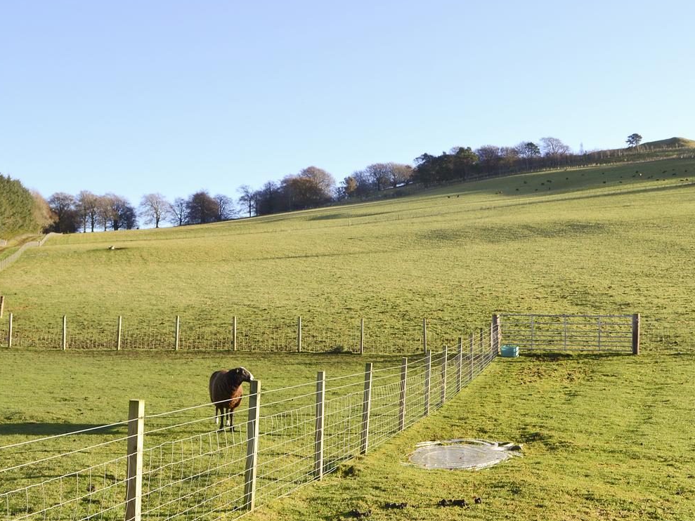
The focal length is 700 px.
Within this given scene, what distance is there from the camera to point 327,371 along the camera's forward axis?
22669 millimetres

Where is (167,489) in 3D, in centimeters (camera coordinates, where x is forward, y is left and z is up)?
(891, 226, -288)

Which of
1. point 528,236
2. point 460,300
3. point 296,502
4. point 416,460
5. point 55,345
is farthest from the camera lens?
point 528,236

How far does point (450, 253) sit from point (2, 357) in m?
32.4

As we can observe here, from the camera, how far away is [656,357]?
78.8ft

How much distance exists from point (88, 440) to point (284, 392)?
649cm

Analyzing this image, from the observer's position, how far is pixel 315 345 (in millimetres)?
27767

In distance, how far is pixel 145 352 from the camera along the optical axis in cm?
2709

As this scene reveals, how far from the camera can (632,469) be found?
10218 millimetres

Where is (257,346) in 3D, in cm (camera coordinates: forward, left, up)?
(2815, 360, -345)

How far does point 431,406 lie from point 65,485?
343 inches

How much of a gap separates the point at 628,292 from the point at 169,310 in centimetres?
2265

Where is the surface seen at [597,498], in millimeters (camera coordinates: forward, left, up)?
(8439, -3009, -2859)

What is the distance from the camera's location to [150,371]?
2187 cm

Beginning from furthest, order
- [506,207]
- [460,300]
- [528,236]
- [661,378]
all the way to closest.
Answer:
[506,207] > [528,236] > [460,300] > [661,378]

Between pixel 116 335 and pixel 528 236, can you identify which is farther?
pixel 528 236

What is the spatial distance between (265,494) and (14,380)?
13.2 metres

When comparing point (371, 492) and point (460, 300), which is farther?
point (460, 300)

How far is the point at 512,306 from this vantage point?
32464 millimetres

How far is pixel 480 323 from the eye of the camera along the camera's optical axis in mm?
29804

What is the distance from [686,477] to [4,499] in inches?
346

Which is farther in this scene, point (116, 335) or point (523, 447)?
point (116, 335)

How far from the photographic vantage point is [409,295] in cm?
3630
